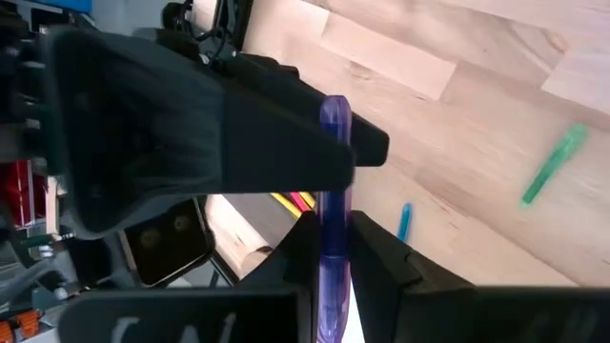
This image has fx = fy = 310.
Prompt: How far apart, point to point, are the point at x=522, y=108 and the point at x=587, y=239? I need it in centimetres. Return JSON.
Response: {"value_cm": 13.1}

Prompt: Measure the point at x=398, y=265 to the point at x=191, y=153, straight line. I need it in centimetres. Return JSON.
Response: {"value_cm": 6.4}

Prompt: Along the viewing direction, how far away is the point at x=30, y=150? I need it in centimetres. Return JSON.
Response: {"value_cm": 8.7}

Prompt: Now find how far the point at x=30, y=150 is from the point at x=471, y=127. I need it in centimetres. Return JSON.
Response: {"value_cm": 34.9}

Prompt: Please tell me the depth of the point at x=398, y=265 as seen from the camera. I need it in centimetres. Return JSON.
Response: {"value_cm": 6.7}

Prompt: Can you tell if the point at x=587, y=239 is closer to the camera than the point at x=191, y=153? Return JSON.
Response: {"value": false}

